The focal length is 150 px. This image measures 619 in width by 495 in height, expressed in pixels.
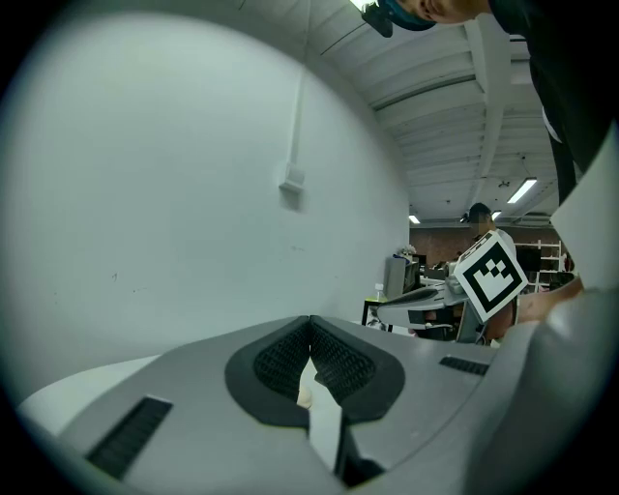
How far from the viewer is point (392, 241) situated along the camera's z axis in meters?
1.335

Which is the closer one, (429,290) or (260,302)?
(429,290)

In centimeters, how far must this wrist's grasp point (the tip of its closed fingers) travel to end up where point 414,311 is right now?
13.8

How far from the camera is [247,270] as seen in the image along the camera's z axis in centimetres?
46.1

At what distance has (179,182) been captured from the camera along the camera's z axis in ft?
1.026

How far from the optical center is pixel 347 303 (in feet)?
2.779

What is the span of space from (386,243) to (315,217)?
2.916ft

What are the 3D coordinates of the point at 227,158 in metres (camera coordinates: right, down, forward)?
(-0.262, -0.286, 0.396)

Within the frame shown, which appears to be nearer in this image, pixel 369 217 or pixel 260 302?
pixel 260 302

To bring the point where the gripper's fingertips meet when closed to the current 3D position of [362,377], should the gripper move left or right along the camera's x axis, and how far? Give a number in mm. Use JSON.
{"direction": "right", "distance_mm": 19}

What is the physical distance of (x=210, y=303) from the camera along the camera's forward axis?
38.2 cm

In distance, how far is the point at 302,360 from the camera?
0.305 feet

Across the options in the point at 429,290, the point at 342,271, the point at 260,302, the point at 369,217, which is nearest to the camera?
the point at 429,290

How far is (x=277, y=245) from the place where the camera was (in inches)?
21.01

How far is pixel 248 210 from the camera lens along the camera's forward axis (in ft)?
1.498

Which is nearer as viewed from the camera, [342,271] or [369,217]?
[342,271]

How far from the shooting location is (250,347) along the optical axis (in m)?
0.064

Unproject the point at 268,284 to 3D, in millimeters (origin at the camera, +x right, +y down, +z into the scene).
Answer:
(-148, 141, 513)

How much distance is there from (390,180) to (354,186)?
2.549 feet

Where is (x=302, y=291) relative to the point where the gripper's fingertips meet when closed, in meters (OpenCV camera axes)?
(-0.037, 0.143, 0.505)

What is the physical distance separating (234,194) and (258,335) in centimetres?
46.0

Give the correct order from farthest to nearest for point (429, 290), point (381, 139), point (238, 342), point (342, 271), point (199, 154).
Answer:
point (381, 139) → point (342, 271) → point (199, 154) → point (429, 290) → point (238, 342)

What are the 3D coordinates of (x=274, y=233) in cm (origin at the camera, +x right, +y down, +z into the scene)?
(-12.7, -4.6, 52.4)

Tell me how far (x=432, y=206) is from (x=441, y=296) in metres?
4.853

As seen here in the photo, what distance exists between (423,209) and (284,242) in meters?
4.974

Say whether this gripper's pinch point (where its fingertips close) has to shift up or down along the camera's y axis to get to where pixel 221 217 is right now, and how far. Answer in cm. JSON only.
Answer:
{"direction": "up", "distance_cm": 14.2}

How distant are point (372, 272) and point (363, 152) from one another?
3.013 feet
